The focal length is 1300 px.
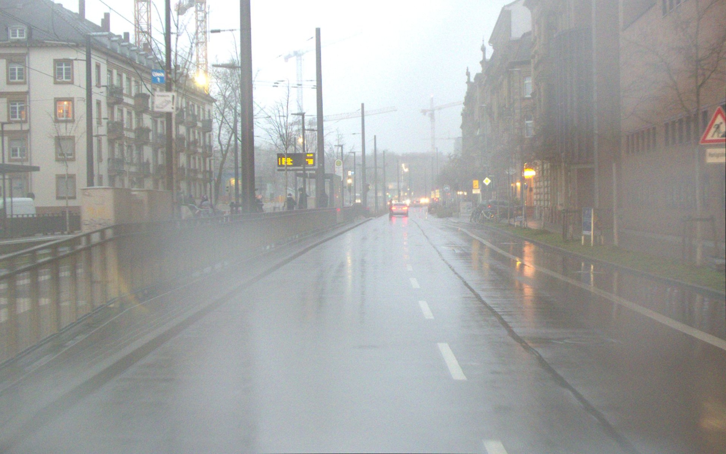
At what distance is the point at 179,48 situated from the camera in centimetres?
1961

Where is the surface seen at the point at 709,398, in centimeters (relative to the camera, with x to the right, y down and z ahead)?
(703, 352, 2612)

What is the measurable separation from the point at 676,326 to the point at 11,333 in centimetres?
1851

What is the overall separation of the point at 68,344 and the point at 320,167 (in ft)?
146

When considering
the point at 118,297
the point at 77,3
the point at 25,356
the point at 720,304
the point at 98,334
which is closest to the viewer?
the point at 25,356

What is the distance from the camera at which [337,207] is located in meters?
61.4

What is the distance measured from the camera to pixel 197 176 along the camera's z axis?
19723 millimetres

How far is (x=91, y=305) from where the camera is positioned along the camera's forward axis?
13.0 m

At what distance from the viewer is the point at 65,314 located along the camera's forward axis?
11.8 m

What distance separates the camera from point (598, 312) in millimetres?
26405

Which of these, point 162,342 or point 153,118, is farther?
point 153,118

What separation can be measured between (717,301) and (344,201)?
41.7m

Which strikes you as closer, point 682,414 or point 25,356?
point 25,356

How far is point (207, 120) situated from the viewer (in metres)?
19.7

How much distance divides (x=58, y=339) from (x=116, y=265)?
2.89 m

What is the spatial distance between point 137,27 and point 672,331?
12.7 meters

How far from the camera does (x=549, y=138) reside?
57513 millimetres

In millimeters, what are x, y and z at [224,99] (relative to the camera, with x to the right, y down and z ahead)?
(-2067, -1858, 19739)

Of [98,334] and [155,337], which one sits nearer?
[98,334]

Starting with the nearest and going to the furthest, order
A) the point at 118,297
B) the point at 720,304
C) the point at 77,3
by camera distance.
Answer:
the point at 118,297, the point at 77,3, the point at 720,304

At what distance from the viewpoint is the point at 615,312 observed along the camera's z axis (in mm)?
26349

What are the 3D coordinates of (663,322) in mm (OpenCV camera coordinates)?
(6127, 2008, 26179)

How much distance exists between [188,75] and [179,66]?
0.58 feet
